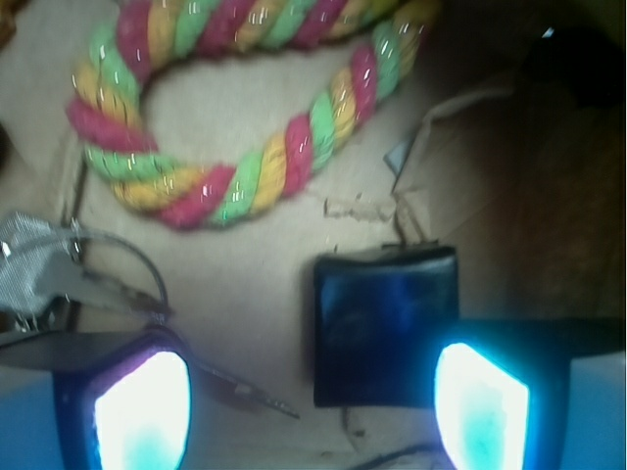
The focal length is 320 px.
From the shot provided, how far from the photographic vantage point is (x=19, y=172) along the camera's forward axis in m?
0.087

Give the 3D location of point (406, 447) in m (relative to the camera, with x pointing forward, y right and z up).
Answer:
(0.118, 0.041, -0.079)

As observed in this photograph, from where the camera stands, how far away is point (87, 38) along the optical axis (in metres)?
0.092

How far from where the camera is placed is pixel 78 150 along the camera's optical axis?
3.53 inches

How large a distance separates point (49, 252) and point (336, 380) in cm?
8.7

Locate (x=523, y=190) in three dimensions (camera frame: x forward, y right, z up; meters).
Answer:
(0.120, 0.087, 0.019)

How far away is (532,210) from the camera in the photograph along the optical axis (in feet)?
0.390

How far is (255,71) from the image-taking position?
0.106 meters

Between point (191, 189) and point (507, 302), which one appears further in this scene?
point (507, 302)

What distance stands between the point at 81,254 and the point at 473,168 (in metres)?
0.136

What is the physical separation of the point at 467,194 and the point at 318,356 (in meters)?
0.081

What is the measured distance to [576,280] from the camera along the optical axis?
0.108 m

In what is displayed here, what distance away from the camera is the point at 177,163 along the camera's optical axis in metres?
0.092

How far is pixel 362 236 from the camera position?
0.115 metres

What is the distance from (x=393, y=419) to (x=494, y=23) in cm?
15.2

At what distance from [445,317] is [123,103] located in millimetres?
104

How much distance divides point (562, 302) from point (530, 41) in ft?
0.317

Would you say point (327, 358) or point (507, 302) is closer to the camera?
point (327, 358)

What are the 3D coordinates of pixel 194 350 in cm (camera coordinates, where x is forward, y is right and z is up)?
(10.3, -3.3, -3.6)

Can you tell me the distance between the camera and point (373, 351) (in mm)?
89
